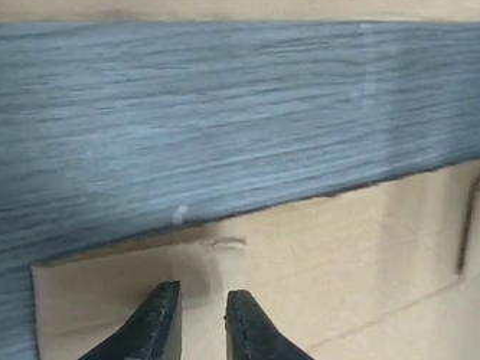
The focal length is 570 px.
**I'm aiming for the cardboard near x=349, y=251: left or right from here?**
Right.

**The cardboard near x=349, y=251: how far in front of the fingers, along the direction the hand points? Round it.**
About 0.04 m.

